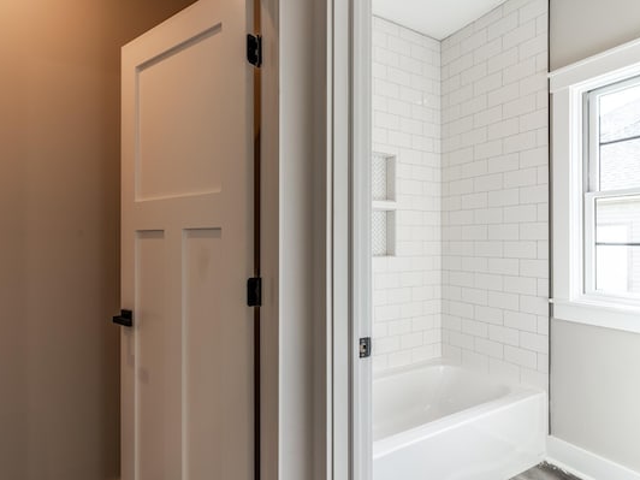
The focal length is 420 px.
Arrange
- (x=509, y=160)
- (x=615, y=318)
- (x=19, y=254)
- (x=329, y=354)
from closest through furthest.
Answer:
(x=329, y=354)
(x=19, y=254)
(x=615, y=318)
(x=509, y=160)

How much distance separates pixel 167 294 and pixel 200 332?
0.22 meters

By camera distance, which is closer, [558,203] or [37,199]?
[37,199]

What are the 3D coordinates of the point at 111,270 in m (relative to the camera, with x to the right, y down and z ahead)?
(-0.93, 0.13, 1.90)

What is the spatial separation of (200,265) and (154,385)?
541 mm

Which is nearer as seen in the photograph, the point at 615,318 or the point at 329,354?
the point at 329,354

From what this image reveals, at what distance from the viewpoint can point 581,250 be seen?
2357 mm

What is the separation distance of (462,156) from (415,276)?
36.6 inches

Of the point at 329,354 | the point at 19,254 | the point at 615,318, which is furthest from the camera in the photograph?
the point at 615,318

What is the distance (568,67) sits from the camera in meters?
2.30

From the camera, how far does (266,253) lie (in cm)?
114

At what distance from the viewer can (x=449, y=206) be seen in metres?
3.10

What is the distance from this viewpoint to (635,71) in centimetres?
206

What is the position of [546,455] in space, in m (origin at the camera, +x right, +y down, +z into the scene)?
(1.34, 1.28, 2.43)

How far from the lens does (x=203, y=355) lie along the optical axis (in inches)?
53.4

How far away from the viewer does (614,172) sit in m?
2.27

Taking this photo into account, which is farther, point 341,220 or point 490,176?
point 490,176

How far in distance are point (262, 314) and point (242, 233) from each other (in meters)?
0.24

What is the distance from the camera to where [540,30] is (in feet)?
8.13

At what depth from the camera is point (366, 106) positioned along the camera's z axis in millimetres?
1114

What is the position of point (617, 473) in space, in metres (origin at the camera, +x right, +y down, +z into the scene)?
(1.54, 1.20, 2.11)

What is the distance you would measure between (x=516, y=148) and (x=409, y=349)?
5.12 feet

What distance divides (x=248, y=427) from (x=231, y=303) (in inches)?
13.9
